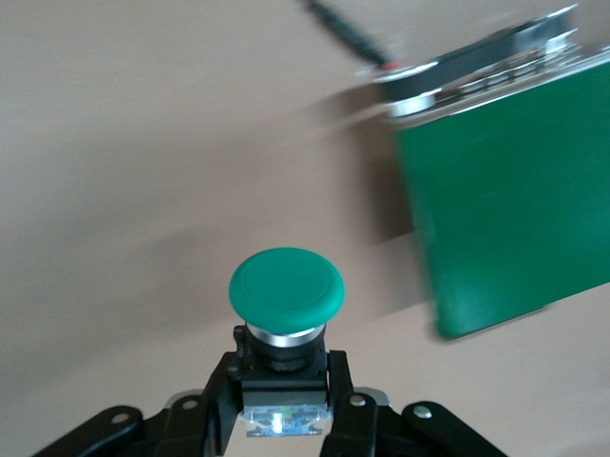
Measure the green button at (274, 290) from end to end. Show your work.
Actual size: about 3.8 cm
Opposite edges: (230, 290), (343, 290)
Size in pixels = 343 - 230 = 113 px
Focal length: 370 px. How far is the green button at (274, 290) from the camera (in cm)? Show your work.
Distance = focal length * actual size / size in pixels = 370 * 3.8 / 113 = 12.4 cm
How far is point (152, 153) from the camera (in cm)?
23.5
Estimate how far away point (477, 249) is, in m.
0.221
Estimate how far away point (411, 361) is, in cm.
34.9
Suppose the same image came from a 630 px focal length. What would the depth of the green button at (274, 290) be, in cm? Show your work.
Distance = focal length * actual size / size in pixels = 630 * 3.8 / 113 = 21.2 cm
